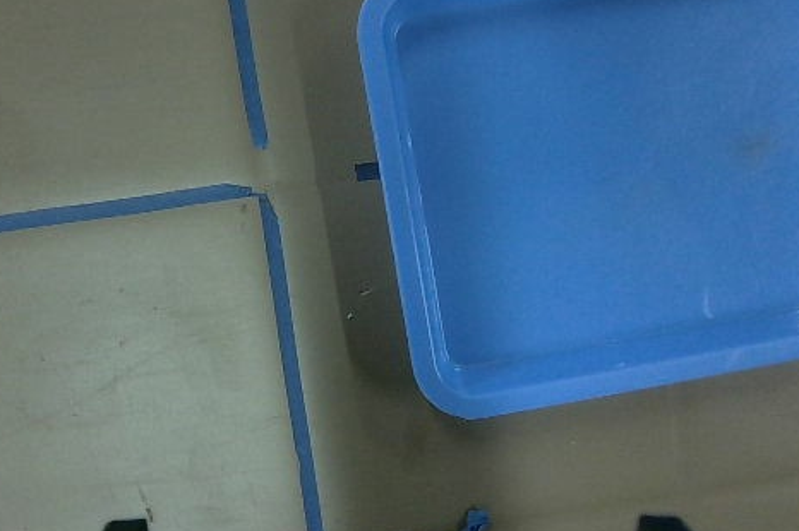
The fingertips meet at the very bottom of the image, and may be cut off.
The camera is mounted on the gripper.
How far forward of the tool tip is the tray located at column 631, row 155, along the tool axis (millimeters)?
342mm more.

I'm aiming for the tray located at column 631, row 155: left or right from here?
Confirmed: right.

